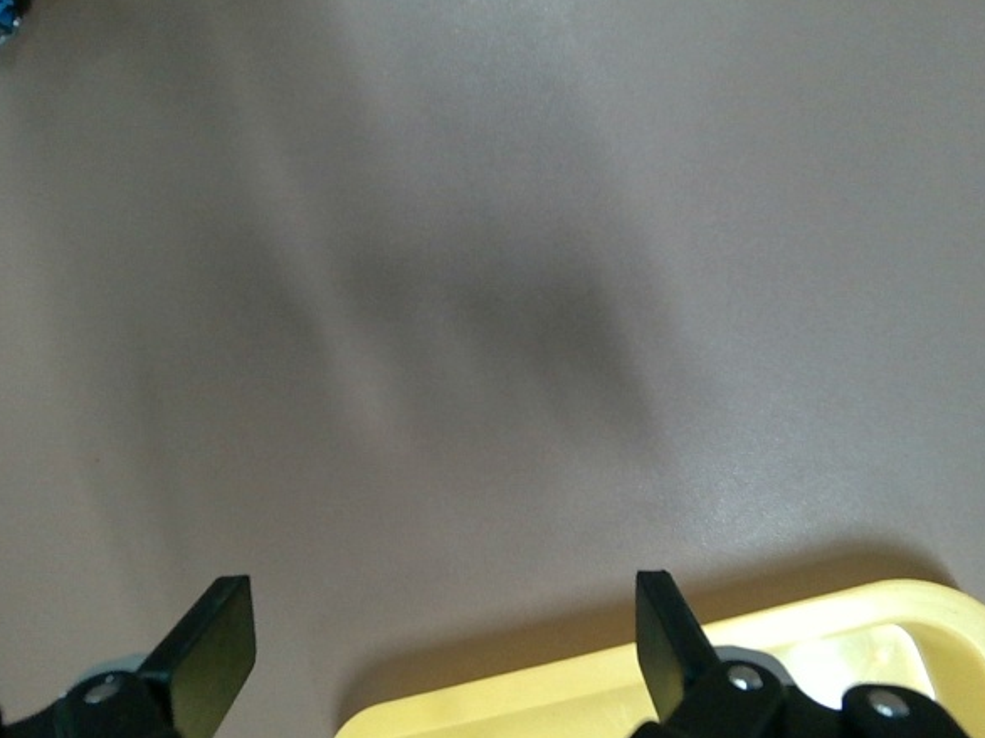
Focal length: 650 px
Relative to where the hand is now, is the yellow tray seen at (923,637) left or right?
right
Quick one: depth of the yellow tray seen at (923,637)?
about 23.4 cm
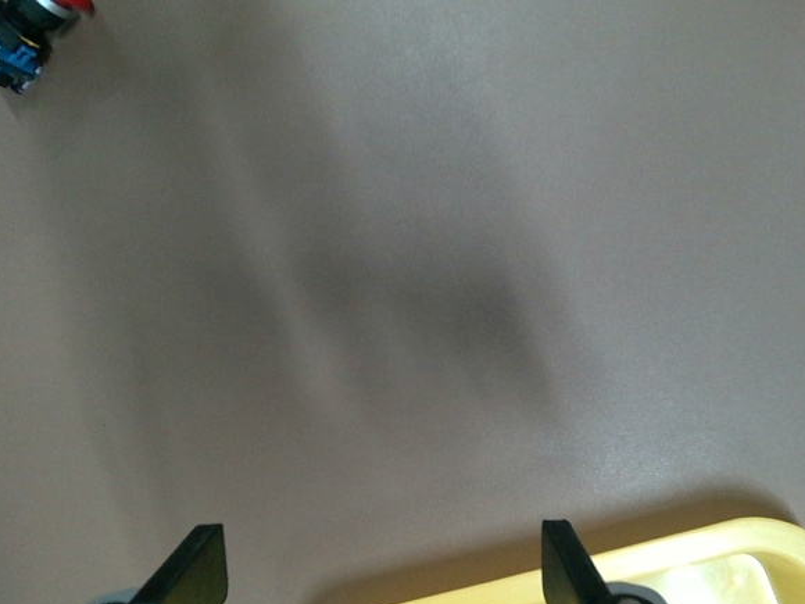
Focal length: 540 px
Relative to where the hand is now, is the yellow tray seen at (769,568) left or right?
right
Quick one: depth of the yellow tray seen at (769,568)?
about 24.4 cm
